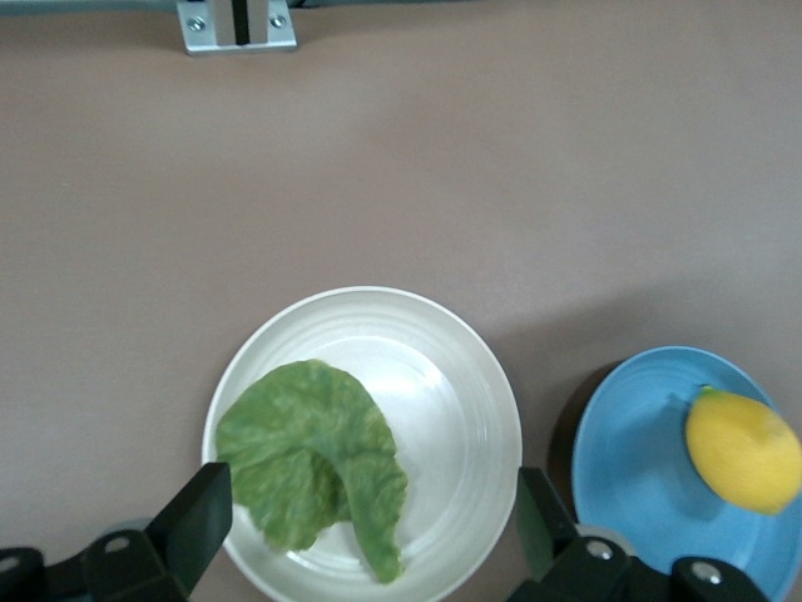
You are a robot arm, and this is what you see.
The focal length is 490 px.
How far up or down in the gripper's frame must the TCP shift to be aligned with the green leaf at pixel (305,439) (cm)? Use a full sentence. The gripper's vertical error to the green leaf at pixel (305,439), expressed in its own frame, is 2.8 cm down.
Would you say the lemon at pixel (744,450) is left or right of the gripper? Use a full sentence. To reach the lemon at pixel (744,450), the hand has to go right.
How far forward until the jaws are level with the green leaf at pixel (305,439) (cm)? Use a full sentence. Only counting the approach direction, the green leaf at pixel (305,439) is forward of the fingertip plane by 12.4 cm.
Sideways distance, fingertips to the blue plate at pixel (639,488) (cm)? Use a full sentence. Relative to the jaws, the side-to-side position of the blue plate at pixel (639,488) is 18.0 cm right.
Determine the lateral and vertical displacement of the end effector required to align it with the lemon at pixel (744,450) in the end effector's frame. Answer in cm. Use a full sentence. The in-plane displacement from the gripper axis to the lemon at pixel (744,450) amounts to 23.6 cm right and 4.7 cm down.
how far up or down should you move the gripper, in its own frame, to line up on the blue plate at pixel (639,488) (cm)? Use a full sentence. The TCP, moving up or down in the end effector's frame to center on the blue plate at pixel (639,488), needs to go 8.6 cm down.
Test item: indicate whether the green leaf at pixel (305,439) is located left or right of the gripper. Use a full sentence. Relative to my fingers, the green leaf at pixel (305,439) is on my left.
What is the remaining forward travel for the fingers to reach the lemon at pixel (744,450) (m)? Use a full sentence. The gripper's remaining advance to be level with the lemon at pixel (744,450) is 0.152 m.
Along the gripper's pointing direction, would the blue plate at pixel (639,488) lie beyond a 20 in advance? no
